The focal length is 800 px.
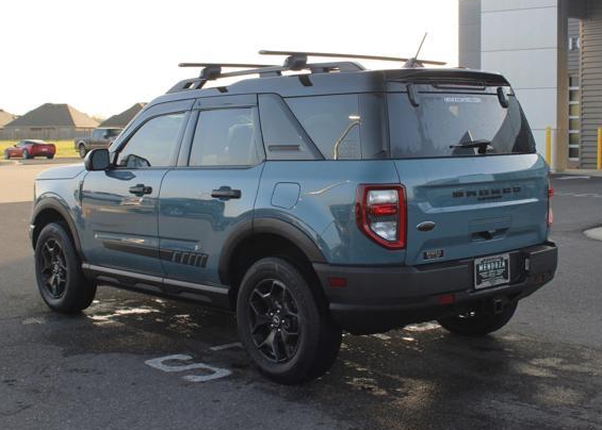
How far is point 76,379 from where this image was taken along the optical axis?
529 centimetres

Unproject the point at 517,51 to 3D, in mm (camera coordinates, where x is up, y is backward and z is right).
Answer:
(5121, -25083, 6772)

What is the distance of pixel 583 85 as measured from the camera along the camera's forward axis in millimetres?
27522

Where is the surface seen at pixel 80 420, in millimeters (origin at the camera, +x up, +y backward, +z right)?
(-1162, -4516, -1243)

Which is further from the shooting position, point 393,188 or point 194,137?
point 194,137

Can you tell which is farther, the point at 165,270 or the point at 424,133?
the point at 165,270

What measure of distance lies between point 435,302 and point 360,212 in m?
0.70

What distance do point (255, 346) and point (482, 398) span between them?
1486 mm

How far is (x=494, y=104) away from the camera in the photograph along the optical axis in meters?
5.38

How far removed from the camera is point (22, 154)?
5049cm

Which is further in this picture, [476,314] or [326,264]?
[476,314]

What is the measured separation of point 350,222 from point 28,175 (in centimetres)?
2997

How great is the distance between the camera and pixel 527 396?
15.8 ft

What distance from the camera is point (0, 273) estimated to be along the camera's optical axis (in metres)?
9.34

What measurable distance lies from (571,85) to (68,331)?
1040 inches

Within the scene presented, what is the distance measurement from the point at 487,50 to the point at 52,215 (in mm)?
20870

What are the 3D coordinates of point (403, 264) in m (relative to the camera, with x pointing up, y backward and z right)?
(-0.28, -4.57, 0.58)

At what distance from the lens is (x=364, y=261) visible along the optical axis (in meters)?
4.57

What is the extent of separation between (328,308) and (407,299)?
0.52m

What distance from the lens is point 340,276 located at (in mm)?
4640

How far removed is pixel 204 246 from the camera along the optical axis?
18.2 ft
